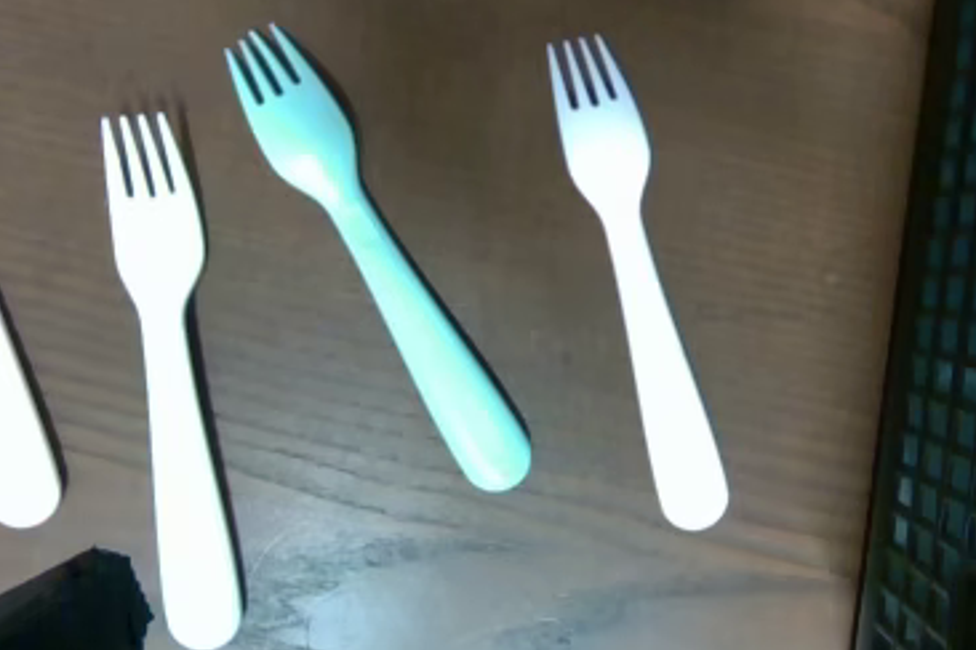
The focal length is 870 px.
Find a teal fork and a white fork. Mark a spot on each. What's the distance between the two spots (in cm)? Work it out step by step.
Teal fork: pixel (297, 118), depth ~ 25.5 cm
White fork: pixel (153, 203), depth ~ 25.9 cm
Offset across the image ~ 5.1 cm
Depth offset = 25.9 - 25.5 = 0.4 cm
Total distance = sqrt(offset across the image**2 + depth offset**2) = sqrt(5.1**2 + 0.4**2) = 5.1 cm
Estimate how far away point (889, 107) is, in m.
0.282
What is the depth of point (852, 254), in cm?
28.2
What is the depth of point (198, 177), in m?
0.263
